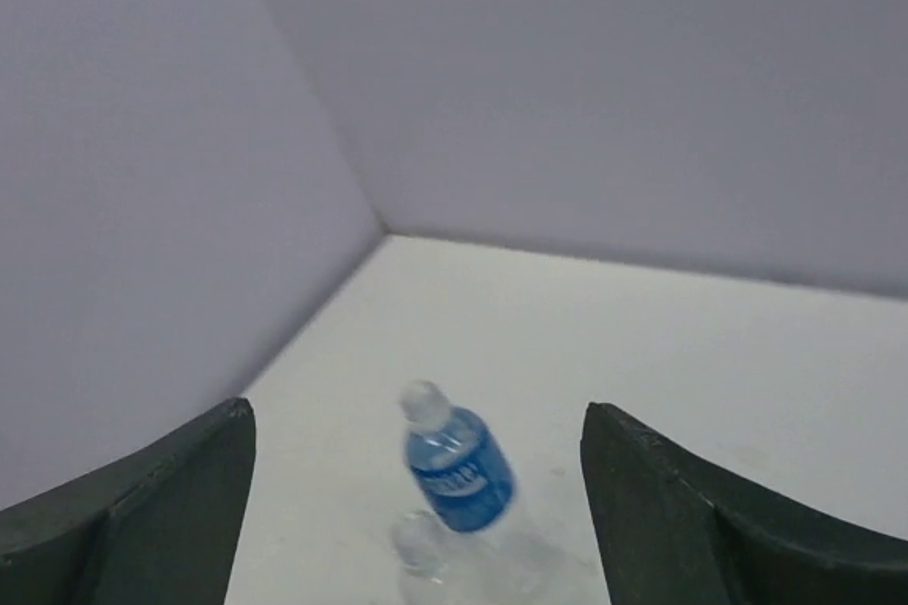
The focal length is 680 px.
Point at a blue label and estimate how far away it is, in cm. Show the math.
Location: (471, 485)
Endpoints: (432, 505), (509, 466)
Apparent size = √((509 − 432)² + (505 − 466)²) = 86 px
Real size ≈ 6.0 cm
Depth = focal length × real size / apparent size = 680 × 6.0 / 86 = 47.4 cm
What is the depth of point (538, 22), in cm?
62.9
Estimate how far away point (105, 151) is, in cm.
70.9
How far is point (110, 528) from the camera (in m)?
0.08
